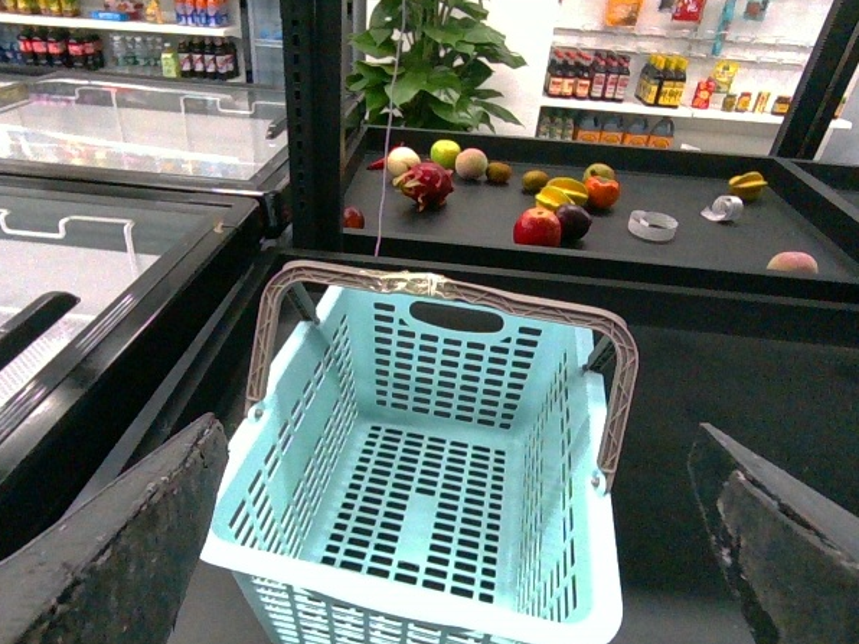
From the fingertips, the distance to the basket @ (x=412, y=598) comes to 28 centimeters.
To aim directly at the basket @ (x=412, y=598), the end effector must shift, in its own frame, down.
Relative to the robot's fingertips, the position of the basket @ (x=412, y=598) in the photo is lower.
